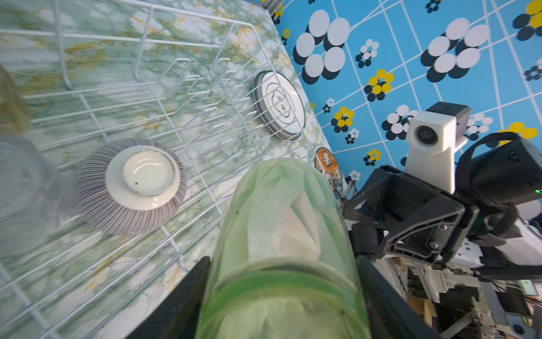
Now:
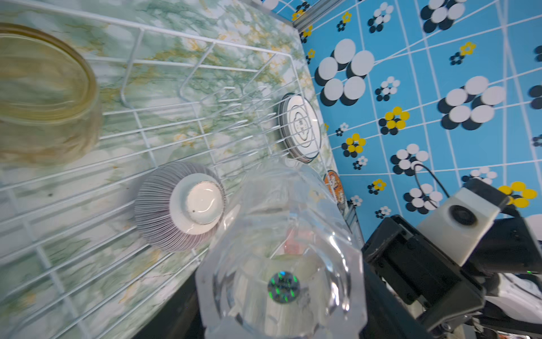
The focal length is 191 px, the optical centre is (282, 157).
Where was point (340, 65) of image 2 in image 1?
[316, 39]
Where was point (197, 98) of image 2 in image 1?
[156, 80]
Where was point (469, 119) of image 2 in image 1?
[455, 66]
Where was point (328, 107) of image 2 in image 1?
[311, 85]
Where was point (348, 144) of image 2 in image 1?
[337, 119]
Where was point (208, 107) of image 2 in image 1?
[172, 90]
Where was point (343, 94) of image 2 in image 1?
[324, 68]
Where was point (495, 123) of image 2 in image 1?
[482, 65]
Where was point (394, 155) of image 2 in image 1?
[385, 121]
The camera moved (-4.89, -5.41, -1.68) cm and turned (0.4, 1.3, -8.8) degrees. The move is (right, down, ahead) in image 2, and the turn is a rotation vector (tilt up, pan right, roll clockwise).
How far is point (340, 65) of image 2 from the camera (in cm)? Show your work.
Same point in image 1: (316, 39)
Lens distortion: small, but non-square pixels can throw off triangulation
Depth by eye ≈ 72.4 cm
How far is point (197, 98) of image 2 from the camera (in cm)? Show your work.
Same point in image 1: (156, 80)
Lens distortion: small
Without the rotation = (156, 80) rotated by (-0.4, -1.3, 8.8) degrees = (164, 62)
Disparity in y = 62 - 98 = -36 px
Pixels from centre = 62 - 157 = -95 px
Depth = (focal length * move down - pixels from centre * move ahead) / disparity = (191 * (-5.41) - (-95) * (-1.68)) / (-36) = (-1033.31 - 159.6) / (-36) = -1192.91 / (-36) = 33.1 cm
